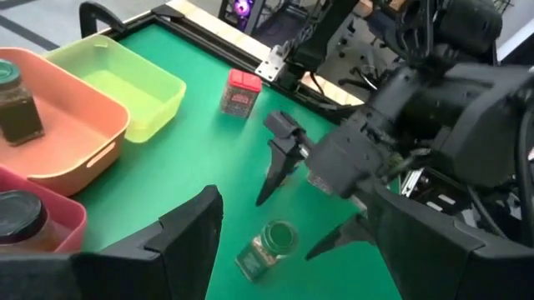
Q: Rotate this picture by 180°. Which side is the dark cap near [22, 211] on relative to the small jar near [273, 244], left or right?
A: right
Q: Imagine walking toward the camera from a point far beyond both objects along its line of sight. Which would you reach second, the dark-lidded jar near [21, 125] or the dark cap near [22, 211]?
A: the dark cap
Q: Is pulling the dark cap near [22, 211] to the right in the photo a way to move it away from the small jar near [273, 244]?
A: no
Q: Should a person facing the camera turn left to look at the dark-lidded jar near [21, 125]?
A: no
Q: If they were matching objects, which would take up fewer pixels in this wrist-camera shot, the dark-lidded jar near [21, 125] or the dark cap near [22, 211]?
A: the dark-lidded jar
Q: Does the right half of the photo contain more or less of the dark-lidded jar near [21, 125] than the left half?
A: less
